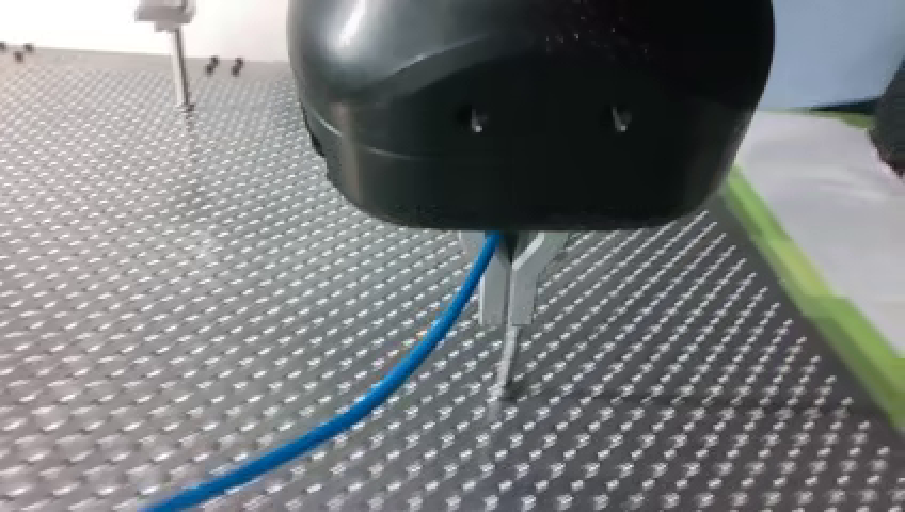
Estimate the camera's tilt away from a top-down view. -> 56°.
